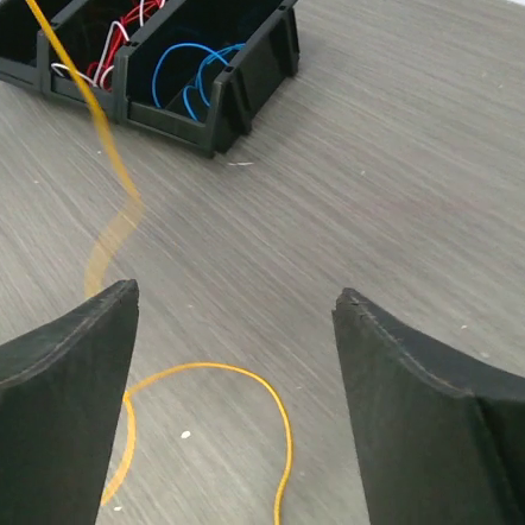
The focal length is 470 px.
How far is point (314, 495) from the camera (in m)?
0.281
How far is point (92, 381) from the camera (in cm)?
10.5
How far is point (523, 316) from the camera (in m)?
0.310
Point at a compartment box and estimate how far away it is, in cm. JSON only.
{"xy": [210, 58], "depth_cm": 51.9}
